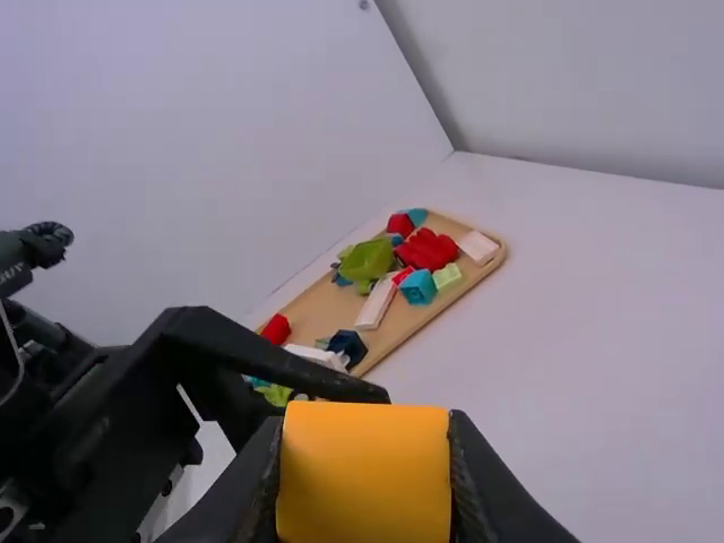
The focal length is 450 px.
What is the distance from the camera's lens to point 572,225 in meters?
0.501

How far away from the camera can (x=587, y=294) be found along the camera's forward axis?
1.350 ft

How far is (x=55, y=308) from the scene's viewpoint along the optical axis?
2.381 ft

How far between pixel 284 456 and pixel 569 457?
0.950ft

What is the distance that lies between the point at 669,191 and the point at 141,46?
73.7cm

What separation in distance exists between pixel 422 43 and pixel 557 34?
0.316m

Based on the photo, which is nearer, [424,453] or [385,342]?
[424,453]

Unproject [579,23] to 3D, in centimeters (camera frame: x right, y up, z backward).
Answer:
(23.0, 27.0, -46.7)

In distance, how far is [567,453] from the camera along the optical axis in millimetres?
312

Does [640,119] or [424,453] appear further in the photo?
[640,119]

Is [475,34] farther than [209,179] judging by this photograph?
No

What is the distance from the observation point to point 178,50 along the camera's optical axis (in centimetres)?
68.7

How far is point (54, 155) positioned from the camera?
0.670 m

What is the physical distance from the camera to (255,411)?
170 mm

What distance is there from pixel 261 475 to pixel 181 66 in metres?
0.772

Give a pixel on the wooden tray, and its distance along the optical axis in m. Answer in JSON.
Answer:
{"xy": [395, 324], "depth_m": 0.540}

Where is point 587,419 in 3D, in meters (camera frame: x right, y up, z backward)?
(0.164, -0.104, -0.322)

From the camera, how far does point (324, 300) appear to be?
70.0cm
